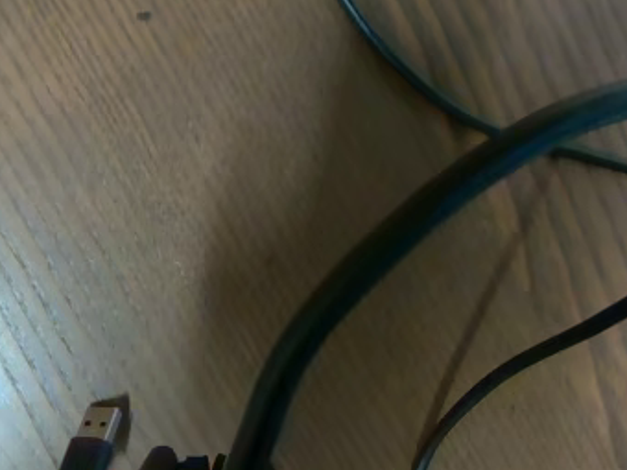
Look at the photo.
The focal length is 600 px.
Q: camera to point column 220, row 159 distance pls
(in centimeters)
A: 20.5 cm
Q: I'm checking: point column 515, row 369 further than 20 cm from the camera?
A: Yes
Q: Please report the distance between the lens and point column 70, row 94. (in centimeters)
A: 18.8 cm
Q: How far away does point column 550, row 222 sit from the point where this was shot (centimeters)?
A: 24.9 cm
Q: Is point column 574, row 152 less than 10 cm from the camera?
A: No
